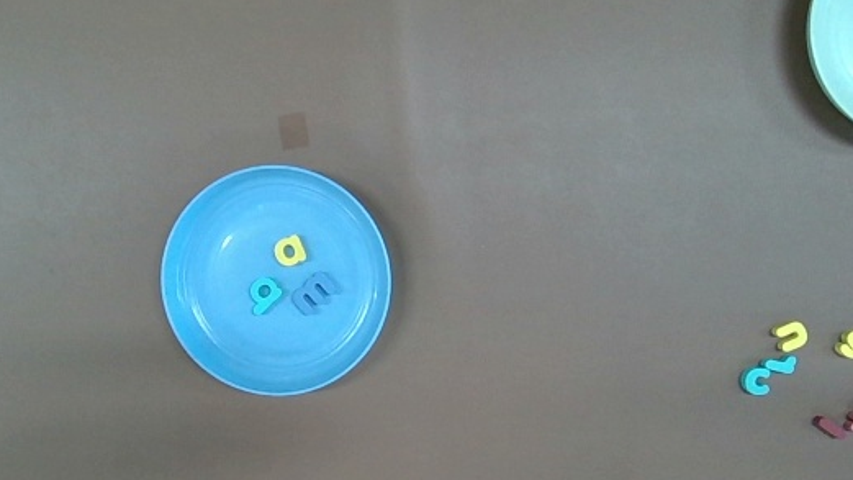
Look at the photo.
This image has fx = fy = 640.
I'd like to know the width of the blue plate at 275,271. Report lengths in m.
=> 0.197
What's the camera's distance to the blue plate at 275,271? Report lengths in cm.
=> 56.1
